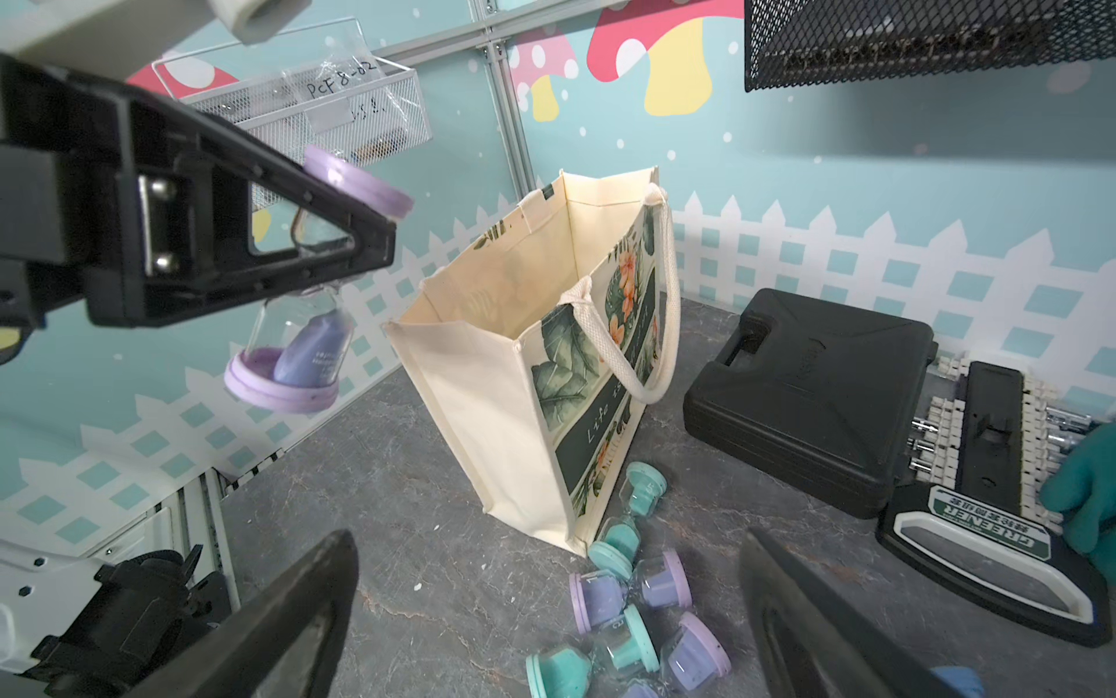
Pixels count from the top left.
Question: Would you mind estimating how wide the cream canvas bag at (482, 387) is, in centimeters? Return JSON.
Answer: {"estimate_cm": 25.9}

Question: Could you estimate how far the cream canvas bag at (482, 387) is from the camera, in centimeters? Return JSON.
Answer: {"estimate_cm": 30.5}

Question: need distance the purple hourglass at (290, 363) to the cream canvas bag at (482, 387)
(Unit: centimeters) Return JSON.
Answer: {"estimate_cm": 15.7}

